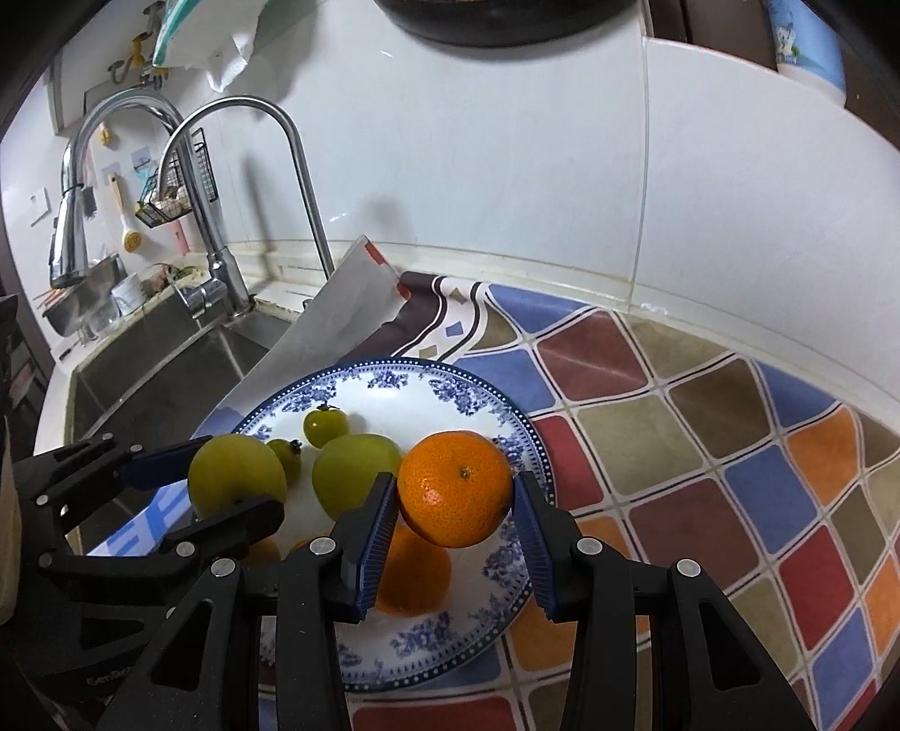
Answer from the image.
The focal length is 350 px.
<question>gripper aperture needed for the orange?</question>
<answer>About 3.8 centimeters.</answer>
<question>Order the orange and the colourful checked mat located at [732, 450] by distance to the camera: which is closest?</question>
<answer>The orange is nearer the lens.</answer>
